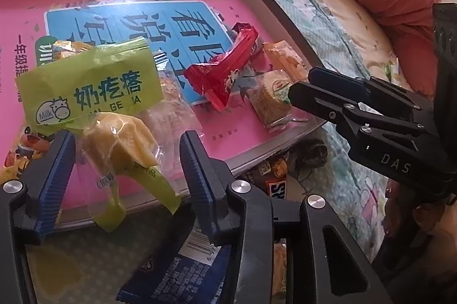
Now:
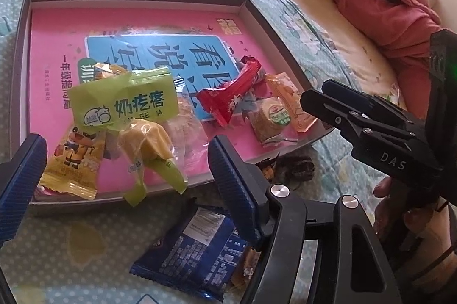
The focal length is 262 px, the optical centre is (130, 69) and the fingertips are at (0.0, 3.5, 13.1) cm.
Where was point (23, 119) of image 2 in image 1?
out of view
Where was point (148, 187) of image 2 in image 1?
[127, 204]
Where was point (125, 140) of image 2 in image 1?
[90, 143]
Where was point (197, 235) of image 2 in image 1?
[196, 254]
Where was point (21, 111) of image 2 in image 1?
out of view
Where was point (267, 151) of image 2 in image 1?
[272, 137]
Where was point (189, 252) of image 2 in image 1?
[188, 276]
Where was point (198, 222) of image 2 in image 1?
[196, 238]
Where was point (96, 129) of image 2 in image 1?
[53, 129]
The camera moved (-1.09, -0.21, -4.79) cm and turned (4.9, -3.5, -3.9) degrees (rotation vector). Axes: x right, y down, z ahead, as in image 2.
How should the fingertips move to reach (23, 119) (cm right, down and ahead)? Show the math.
Match in image 1: out of view, so can't triangulate
Depth by eye ~ 19.0 cm
Right of the camera ~ -8.3 cm
Down from the camera ~ 3.9 cm
From the fingertips = (right, down, depth) - fingertips = (-8.3, 3.9, 19.0) - (0.0, 3.5, 13.1) = (-8.3, 0.4, 5.9) cm
Between the fingers? no
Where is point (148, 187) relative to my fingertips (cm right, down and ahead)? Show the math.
Match in image 1: (127, 204)
Lens distortion: large, but it mostly cancels out here
Without the rotation = (127, 204) rotated by (-4.9, 3.5, 3.9) degrees = (133, 234)
Shift in y = 234 - 187 = 47 px
Pixels from centre = 234 - 69 = 165 px
Depth = (focal length * move down - pixels from centre * move ahead) / shift = (262 * (-0.21) - 165 * (-4.79)) / 47 = (-55.02 - (-790.35)) / 47 = 735.33 / 47 = 15.6 cm
Right of the camera ~ 1.2 cm
Down from the camera ~ 7.6 cm
From the fingertips = (right, down, depth) - fingertips = (1.2, 7.6, 15.6) - (0.0, 3.5, 13.1) = (1.2, 4.1, 2.5) cm
Between the fingers? no
